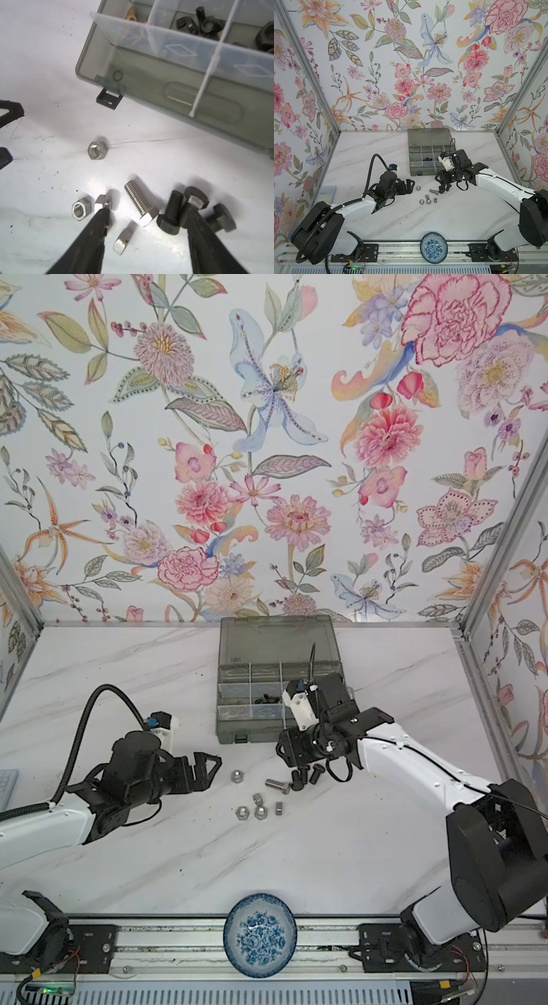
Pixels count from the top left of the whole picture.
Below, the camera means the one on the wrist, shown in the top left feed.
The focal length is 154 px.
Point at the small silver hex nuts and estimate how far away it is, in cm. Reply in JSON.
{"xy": [97, 149], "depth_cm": 22.0}
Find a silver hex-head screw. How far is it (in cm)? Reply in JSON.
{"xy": [142, 206], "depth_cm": 18.0}
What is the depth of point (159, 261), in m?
0.185
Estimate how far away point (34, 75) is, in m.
0.275
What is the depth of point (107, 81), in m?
0.174
